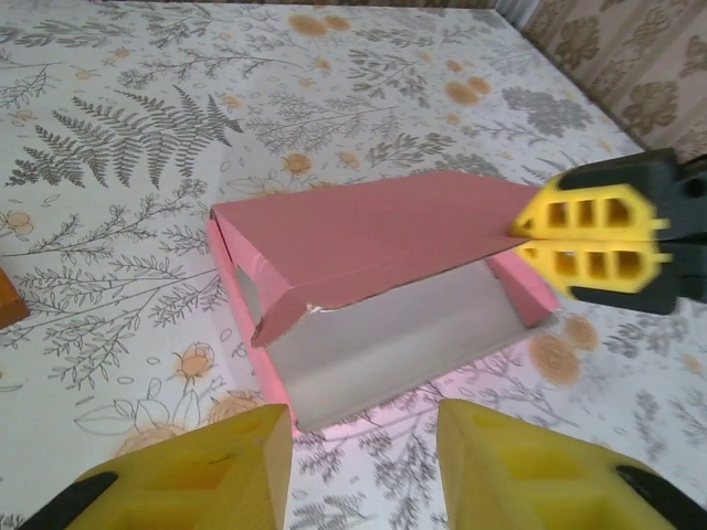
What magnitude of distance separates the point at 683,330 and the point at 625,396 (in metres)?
0.11

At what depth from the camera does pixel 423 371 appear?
0.27 metres

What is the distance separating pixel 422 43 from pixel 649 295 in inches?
18.08

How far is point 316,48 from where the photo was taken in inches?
17.26

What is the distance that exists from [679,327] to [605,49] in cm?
41.9

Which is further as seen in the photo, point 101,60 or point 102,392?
point 101,60

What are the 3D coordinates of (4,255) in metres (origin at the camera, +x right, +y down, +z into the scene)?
(-0.193, -0.006, 0.233)

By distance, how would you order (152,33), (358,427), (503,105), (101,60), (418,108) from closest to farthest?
(358,427), (101,60), (152,33), (418,108), (503,105)

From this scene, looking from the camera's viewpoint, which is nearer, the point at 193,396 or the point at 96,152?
the point at 193,396

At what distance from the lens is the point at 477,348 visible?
293 millimetres

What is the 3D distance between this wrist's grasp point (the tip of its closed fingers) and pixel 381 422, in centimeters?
16.1

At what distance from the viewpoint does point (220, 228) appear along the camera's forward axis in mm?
247

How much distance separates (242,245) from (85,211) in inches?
4.95

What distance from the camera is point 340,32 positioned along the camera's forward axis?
18.55 inches

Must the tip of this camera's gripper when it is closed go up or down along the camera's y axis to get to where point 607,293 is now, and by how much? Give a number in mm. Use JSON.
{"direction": "up", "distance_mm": 24}

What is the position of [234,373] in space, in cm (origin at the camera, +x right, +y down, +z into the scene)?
(-6.7, 5.9, 23.5)

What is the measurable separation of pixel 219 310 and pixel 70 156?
14.9cm

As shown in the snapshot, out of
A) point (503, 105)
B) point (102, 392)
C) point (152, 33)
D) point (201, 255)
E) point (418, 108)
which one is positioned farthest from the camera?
point (503, 105)

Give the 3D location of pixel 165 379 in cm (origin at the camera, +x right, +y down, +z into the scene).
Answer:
(-10.0, 5.9, 22.3)

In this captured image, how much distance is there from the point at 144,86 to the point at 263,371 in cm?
25.3

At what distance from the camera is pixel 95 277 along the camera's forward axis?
0.24m

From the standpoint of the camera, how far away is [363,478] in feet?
0.74

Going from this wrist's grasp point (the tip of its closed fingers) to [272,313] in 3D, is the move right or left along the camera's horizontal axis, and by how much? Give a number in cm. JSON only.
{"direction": "left", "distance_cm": 3.4}

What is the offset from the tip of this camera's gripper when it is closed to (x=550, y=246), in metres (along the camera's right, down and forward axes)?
(0.076, -0.042, 0.079)

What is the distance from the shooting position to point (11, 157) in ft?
0.88

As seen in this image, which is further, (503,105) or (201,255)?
(503,105)

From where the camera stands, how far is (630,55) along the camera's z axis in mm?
565
